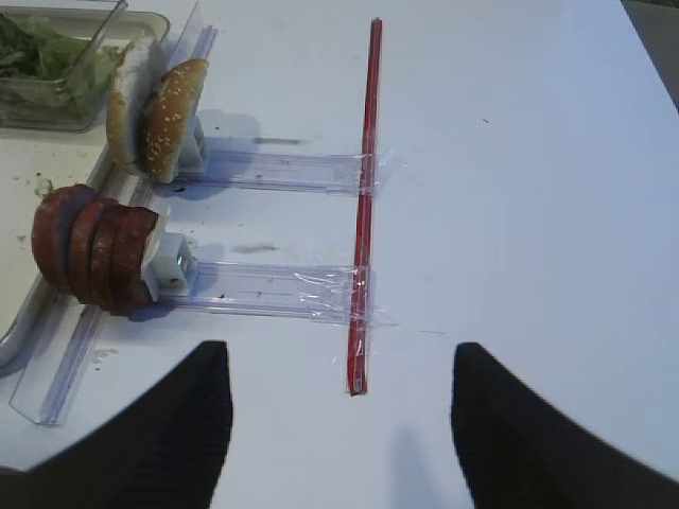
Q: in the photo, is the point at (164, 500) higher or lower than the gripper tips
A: The point at (164, 500) is lower in the photo.
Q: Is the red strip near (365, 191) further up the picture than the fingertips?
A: Yes.
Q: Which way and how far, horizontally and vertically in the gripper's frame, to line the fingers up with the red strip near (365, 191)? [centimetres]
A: Go 1.9 cm right and 3.7 cm down.
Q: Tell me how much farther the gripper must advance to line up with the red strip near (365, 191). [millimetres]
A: 281 mm or so.
